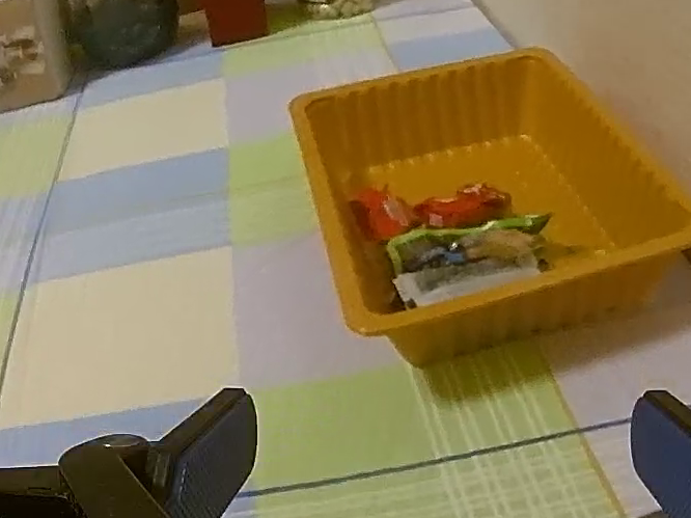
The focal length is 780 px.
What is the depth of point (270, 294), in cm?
50.6
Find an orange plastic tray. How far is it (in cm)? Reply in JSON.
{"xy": [613, 164], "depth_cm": 51.1}
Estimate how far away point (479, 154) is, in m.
0.614
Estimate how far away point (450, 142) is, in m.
0.620
